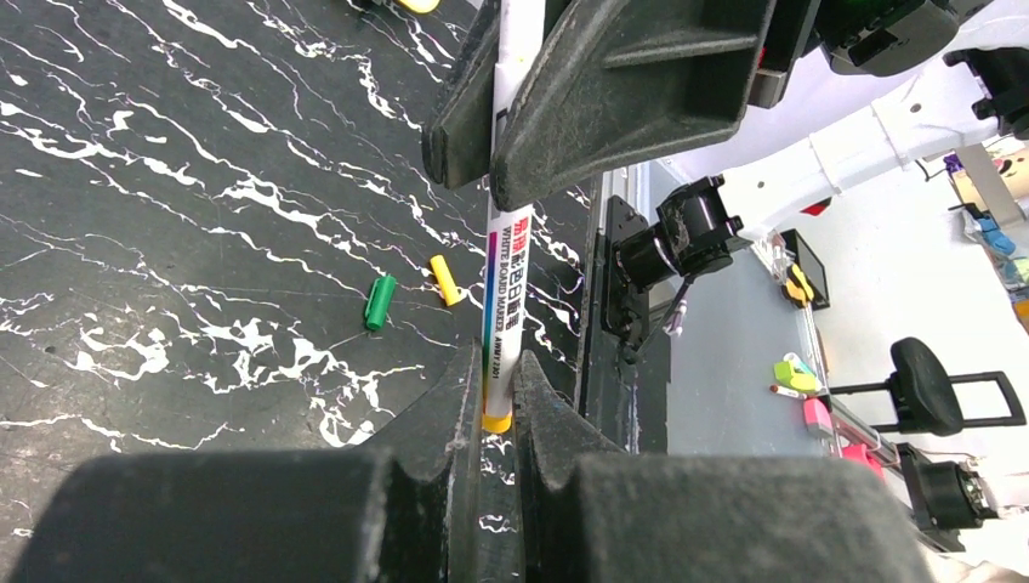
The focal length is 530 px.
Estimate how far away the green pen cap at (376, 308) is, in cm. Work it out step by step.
Real size ~ 4.2 cm
Edges: (370, 329), (387, 276)
Apparent size = sqrt((387 - 370)**2 + (329 - 276)**2) = 56 px
Depth = focal length * real size / apparent size = 530 * 4.2 / 56 = 39.8 cm
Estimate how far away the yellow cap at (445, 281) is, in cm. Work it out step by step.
Real size ~ 4.1 cm
Edges: (434, 256), (455, 303)
Apparent size = sqrt((455 - 434)**2 + (303 - 256)**2) = 51 px
Depth = focal length * real size / apparent size = 530 * 4.1 / 51 = 42.6 cm
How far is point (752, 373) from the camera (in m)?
0.735
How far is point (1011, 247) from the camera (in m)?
2.103
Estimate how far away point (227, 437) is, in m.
0.289
